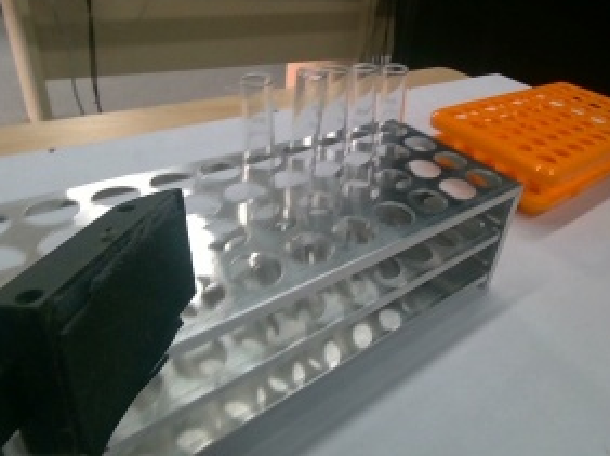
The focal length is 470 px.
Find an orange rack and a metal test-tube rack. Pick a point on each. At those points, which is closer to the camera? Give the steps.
Orange rack: at (554, 135), depth ≈ 40.1 cm
Metal test-tube rack: at (316, 279), depth ≈ 17.1 cm
Depths: 17.1 < 40.1
Closer: metal test-tube rack
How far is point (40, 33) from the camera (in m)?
1.269
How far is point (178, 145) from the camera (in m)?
0.391
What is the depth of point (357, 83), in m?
0.264
